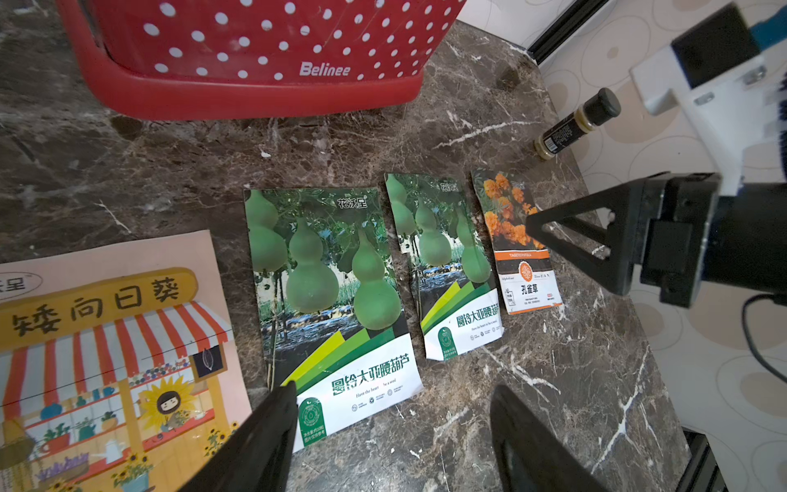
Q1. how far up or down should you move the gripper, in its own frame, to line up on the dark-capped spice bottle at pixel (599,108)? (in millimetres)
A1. Move the gripper 76 mm up.

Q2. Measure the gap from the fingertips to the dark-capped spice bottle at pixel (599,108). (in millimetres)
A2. About 444 mm straight-line.

